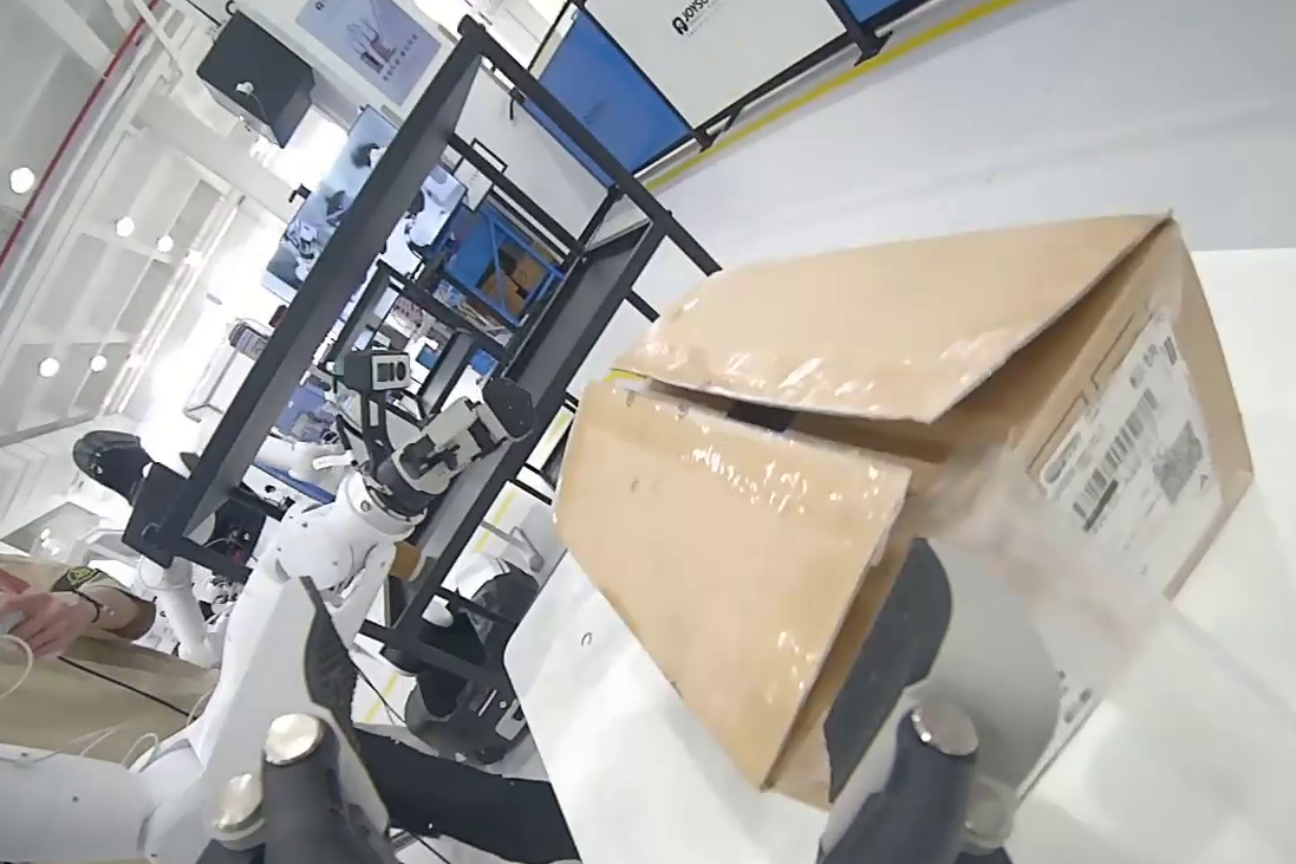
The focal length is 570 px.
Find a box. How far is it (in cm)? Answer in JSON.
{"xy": [743, 491], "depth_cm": 24.6}
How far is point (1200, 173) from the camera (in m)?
0.887
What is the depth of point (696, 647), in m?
0.247
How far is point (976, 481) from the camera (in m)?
0.183
